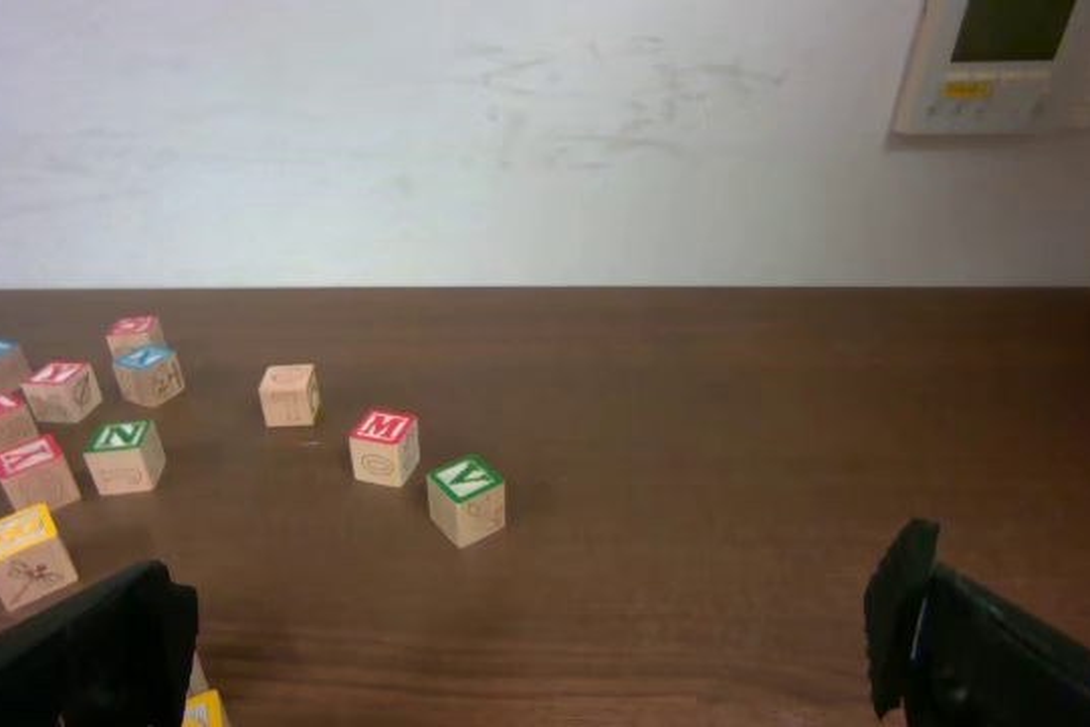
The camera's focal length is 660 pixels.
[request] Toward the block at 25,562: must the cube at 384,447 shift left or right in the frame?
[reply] Left
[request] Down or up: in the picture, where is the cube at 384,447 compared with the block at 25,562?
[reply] Up
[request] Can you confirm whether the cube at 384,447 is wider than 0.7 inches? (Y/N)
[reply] Y
